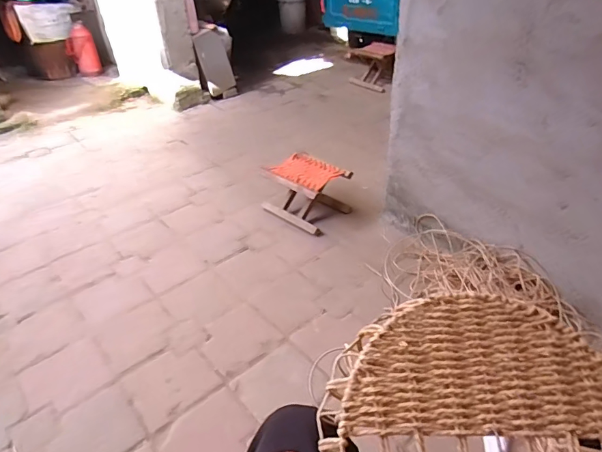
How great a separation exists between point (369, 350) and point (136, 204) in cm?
156.4

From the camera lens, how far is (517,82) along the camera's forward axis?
1056mm

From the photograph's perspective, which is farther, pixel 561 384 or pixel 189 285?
pixel 189 285

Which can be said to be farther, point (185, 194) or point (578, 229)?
point (185, 194)

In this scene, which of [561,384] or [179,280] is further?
[179,280]

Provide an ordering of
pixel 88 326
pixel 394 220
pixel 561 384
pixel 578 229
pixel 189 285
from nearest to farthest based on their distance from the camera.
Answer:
pixel 561 384 → pixel 578 229 → pixel 88 326 → pixel 189 285 → pixel 394 220

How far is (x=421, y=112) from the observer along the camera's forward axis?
1.31 metres

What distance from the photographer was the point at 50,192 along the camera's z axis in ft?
6.26

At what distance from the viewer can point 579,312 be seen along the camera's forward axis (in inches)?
46.86

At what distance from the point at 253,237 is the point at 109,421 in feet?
2.51

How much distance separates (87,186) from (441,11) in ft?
5.48

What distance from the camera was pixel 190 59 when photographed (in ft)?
8.77

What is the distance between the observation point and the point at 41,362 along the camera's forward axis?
1150 millimetres

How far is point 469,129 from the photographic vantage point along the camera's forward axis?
1217 millimetres

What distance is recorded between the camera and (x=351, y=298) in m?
1.33

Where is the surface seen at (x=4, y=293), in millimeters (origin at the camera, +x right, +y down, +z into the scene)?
(-965, 219, 1356)

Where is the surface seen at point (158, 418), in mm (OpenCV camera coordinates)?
(-340, 457, 990)

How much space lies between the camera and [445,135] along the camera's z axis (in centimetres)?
128.8

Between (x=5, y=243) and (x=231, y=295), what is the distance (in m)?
0.93

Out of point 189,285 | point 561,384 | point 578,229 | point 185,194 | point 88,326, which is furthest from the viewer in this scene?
point 185,194

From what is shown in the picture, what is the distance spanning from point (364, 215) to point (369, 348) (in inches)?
51.44

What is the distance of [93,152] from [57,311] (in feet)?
4.22

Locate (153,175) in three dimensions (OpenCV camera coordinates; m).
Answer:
(-0.691, -0.234, 1.947)
